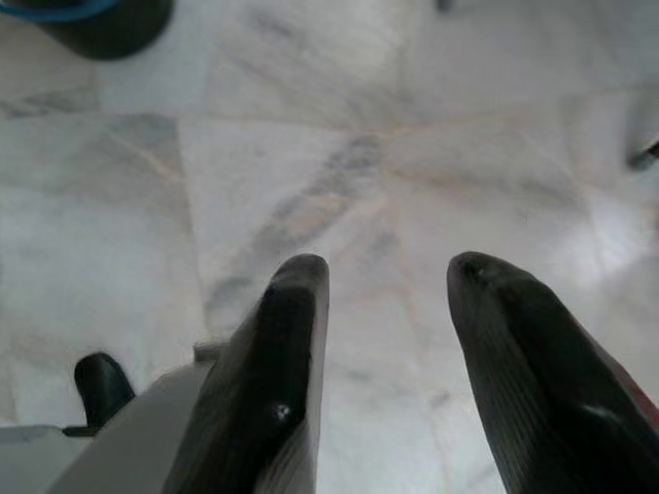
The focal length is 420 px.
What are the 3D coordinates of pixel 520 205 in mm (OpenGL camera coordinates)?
(294, 62, -649)

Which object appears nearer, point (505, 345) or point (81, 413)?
point (505, 345)

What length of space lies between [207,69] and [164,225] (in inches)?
10.53

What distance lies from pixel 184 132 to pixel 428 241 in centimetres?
42.8

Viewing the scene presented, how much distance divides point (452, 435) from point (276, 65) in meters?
0.64

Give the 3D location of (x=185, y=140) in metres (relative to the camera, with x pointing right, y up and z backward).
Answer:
(-0.236, 0.169, -0.674)

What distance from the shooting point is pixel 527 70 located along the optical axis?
736 mm

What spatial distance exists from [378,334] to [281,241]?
0.21 meters

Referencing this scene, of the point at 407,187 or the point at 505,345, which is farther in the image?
the point at 407,187

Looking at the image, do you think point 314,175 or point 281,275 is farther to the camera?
point 314,175

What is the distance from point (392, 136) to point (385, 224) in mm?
142

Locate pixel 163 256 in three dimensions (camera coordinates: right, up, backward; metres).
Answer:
(-0.265, -0.019, -0.657)

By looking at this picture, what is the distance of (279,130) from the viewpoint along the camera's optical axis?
2.196 feet

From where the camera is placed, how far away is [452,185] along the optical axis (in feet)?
2.14

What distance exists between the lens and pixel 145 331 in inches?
25.39

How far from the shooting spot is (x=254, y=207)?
66.0cm

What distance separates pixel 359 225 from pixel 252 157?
203mm

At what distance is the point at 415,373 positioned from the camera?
62.7 centimetres

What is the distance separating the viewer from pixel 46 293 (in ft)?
2.15

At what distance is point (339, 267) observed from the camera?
0.65 metres

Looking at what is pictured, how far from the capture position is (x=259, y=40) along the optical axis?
685 mm
